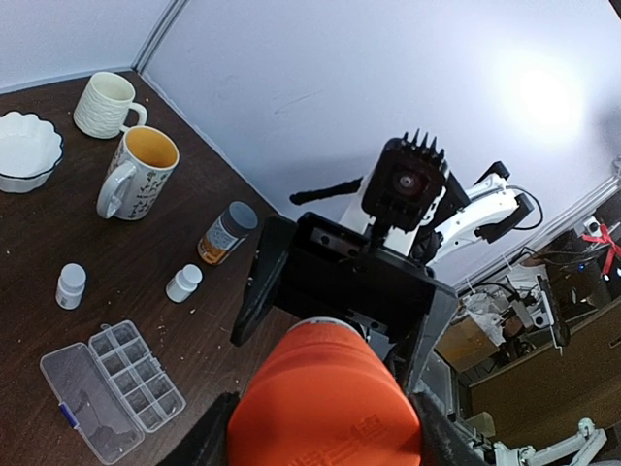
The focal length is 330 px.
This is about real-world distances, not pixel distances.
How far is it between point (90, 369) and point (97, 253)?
0.525 ft

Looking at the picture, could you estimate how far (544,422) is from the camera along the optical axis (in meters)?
1.860

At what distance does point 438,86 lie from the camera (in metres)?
0.604

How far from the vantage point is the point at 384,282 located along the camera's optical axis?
0.206 metres

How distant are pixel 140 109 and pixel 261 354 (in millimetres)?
468

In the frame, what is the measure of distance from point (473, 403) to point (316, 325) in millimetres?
3177

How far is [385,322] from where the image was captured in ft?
0.729

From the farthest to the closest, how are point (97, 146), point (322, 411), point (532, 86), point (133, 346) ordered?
point (532, 86) > point (97, 146) > point (133, 346) > point (322, 411)

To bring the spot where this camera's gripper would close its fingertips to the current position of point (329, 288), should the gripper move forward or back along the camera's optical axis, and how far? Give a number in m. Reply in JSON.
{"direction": "forward", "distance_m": 0.128}

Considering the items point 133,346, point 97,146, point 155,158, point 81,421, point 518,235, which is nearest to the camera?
point 81,421

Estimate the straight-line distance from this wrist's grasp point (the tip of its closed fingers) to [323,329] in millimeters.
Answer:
31

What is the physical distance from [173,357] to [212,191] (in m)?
0.356

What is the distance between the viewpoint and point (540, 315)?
2.458ft

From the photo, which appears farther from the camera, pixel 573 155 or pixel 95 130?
pixel 573 155

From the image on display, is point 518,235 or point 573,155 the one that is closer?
point 573,155

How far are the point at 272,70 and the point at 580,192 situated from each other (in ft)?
2.596

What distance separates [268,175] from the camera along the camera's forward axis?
787 millimetres

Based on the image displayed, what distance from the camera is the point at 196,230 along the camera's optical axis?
1.772ft

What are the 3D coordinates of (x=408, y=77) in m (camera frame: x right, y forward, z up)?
(0.188, 0.610, 0.348)

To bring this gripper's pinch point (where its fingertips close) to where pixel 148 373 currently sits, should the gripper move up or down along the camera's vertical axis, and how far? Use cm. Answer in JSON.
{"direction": "down", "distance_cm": 10.0}

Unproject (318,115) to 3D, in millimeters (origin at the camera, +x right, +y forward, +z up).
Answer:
(-2, 693, 285)

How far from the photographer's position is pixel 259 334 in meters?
0.509

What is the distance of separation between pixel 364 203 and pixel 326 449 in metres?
0.142

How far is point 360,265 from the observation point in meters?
0.208

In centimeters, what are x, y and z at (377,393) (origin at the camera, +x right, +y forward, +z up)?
(1.4, 7.2, -3.6)

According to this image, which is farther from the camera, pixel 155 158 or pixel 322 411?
pixel 155 158

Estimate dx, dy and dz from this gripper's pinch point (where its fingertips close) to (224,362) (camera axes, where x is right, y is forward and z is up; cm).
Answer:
(-13.6, 33.8, -11.7)
